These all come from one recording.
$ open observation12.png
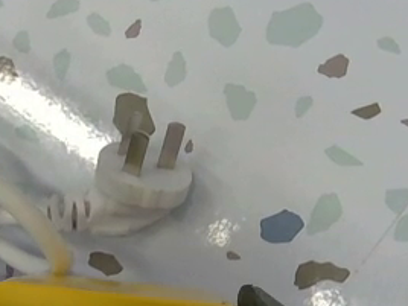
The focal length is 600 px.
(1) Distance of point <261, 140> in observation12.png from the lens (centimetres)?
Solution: The camera is 23.5 cm from point <261, 140> in observation12.png.
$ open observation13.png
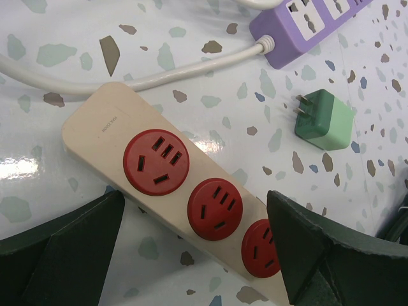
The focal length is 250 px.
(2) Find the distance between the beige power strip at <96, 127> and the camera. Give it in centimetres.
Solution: Estimated at 12.4 cm.
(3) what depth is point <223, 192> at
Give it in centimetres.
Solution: Roughly 14.7 cm from the viewpoint.
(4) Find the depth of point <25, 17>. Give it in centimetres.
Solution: Point <25, 17> sits about 14.1 cm away.
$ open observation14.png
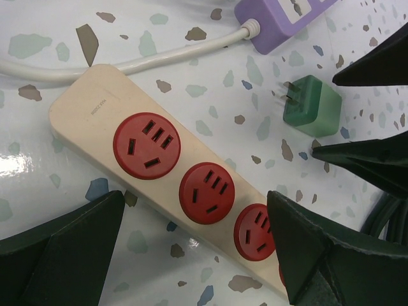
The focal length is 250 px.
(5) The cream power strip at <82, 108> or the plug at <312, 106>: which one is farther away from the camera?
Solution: the plug
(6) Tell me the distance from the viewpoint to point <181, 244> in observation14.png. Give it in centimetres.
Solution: Approximately 16.7 cm.
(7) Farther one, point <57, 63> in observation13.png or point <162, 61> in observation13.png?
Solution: The more distant is point <162, 61> in observation13.png.
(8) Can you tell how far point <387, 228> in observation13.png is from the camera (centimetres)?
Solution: About 26.7 cm.
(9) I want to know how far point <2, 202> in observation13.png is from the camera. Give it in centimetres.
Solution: About 12.7 cm from the camera.
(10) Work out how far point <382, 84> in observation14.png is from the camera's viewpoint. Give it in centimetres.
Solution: About 22.6 cm.
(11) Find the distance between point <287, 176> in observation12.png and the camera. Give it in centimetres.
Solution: Its depth is about 23.2 cm.
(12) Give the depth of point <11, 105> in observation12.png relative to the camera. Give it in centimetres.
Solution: Roughly 24.3 cm.
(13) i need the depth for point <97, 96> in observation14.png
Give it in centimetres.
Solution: It's roughly 12.5 cm from the lens.
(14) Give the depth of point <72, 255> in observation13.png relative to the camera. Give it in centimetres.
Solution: Somewhere near 9.1 cm.
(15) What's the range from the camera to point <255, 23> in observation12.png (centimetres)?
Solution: Roughly 24.3 cm.
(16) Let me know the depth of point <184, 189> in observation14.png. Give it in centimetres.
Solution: The depth is 14.0 cm.
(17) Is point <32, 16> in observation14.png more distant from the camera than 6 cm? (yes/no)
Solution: yes
